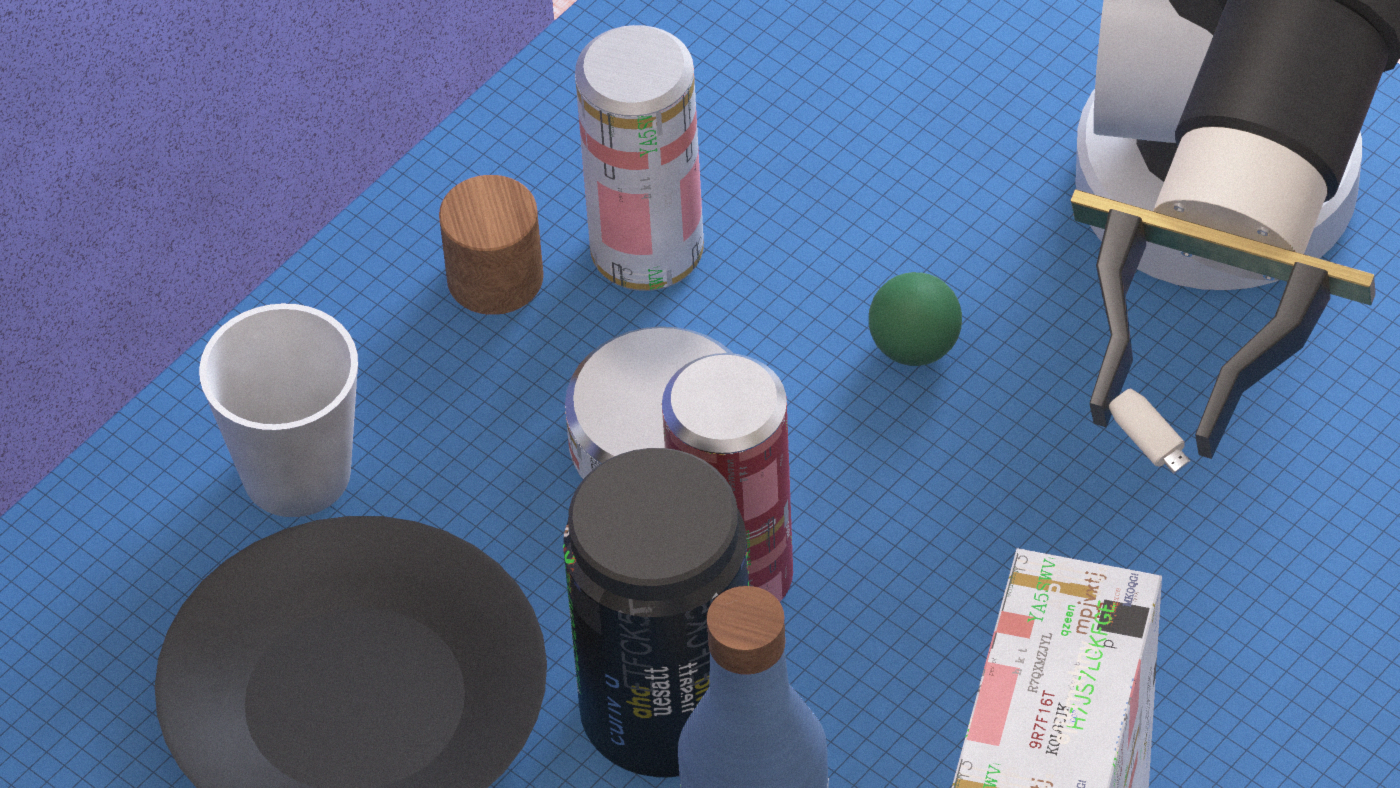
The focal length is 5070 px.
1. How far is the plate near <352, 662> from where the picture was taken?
2.23 m
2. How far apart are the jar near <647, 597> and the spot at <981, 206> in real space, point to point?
0.37 m
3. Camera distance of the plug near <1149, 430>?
1.94 m
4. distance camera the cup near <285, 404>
2.30 m
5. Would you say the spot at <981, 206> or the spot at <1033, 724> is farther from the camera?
the spot at <981, 206>
